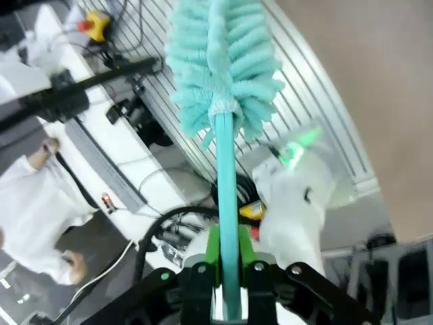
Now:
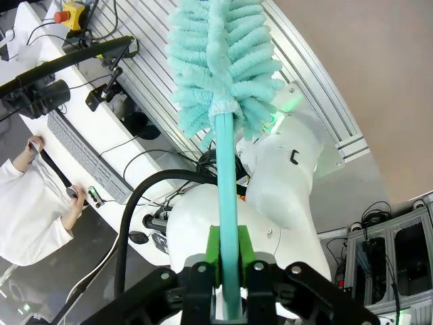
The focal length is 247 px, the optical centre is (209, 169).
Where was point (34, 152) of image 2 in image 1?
[48, 153]
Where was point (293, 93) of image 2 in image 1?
[314, 129]
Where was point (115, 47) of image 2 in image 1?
[140, 66]
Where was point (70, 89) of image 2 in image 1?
[90, 99]
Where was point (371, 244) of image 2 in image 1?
[375, 266]
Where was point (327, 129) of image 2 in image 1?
[343, 164]
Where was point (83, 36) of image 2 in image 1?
[106, 46]
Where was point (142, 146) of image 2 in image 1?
[160, 164]
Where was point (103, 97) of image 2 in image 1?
[124, 113]
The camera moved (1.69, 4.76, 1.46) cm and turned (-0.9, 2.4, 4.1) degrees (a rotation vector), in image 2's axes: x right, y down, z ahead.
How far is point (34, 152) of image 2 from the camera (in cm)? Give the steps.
In image 1: (48, 153)
Lens distortion: too large to triangulate
Depth ≈ 93.0 cm
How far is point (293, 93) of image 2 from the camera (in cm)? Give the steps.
In image 1: (314, 129)
Lens distortion: too large to triangulate
Depth ≈ 50.4 cm
